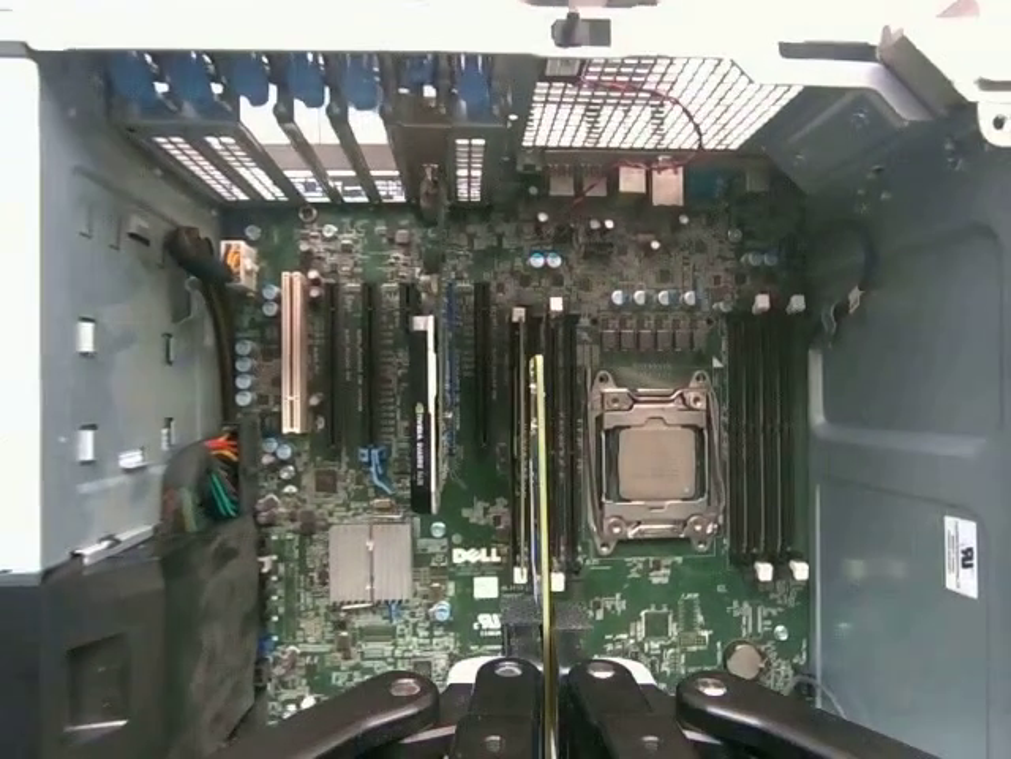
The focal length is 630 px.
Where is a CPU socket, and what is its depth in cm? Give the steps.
Location: (654, 483)
Opposite edges: (653, 389), (653, 538)
Size in pixels = 538 - 389 = 149 px
True size ≈ 8.3 cm
Distance from the camera = focal length * true size / size in pixels = 630 * 8.3 / 149 = 35.1 cm
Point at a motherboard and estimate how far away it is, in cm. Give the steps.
Location: (390, 331)
Opposite edges: (259, 465), (799, 433)
Size in pixels = sqrt((799 - 259)^2 + (465 - 433)^2) = 541 px
True size ≈ 30.4 cm
Distance from the camera = focal length * true size / size in pixels = 630 * 30.4 / 541 = 35.4 cm
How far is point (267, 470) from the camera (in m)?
0.342
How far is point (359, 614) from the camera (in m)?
0.344
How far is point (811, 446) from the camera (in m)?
0.357
